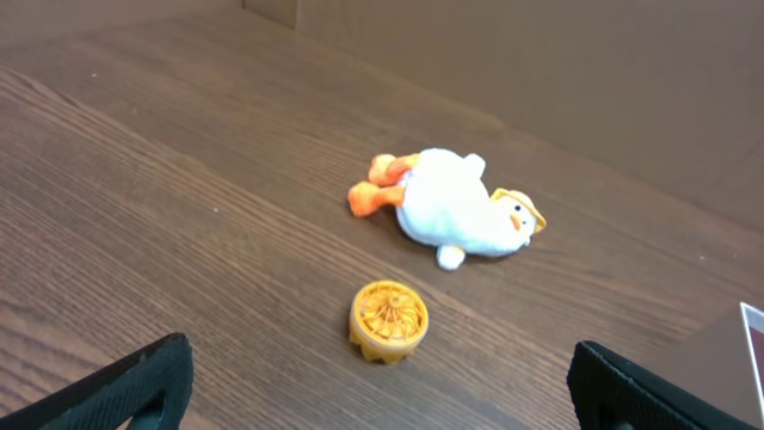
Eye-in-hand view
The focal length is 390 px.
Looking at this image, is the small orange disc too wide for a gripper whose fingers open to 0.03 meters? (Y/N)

Y

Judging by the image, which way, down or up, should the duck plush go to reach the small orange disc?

down

